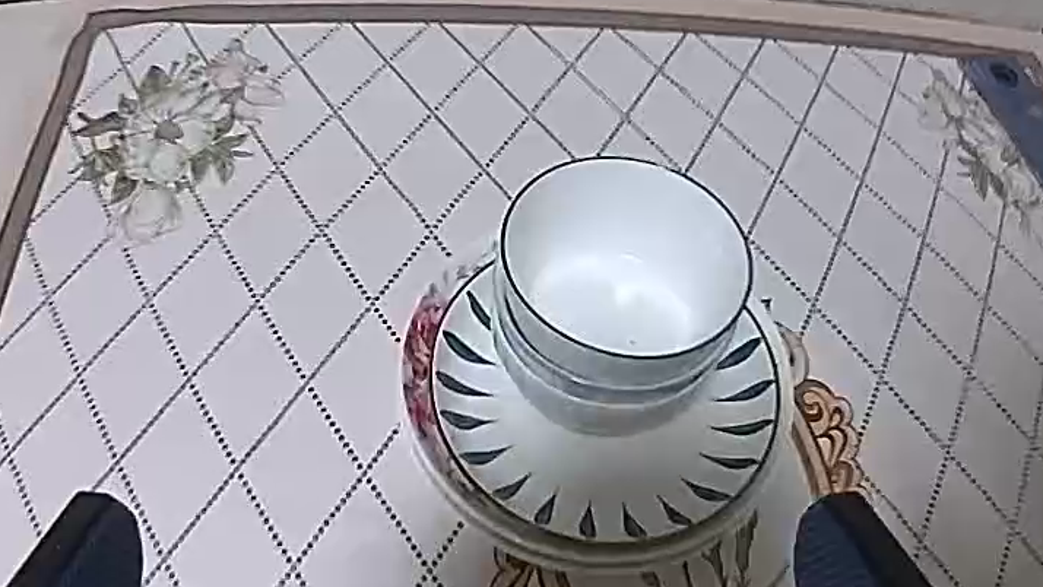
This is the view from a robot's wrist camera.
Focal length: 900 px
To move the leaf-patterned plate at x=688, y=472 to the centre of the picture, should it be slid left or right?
left

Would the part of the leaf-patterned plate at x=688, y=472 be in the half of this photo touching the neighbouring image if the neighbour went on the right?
yes

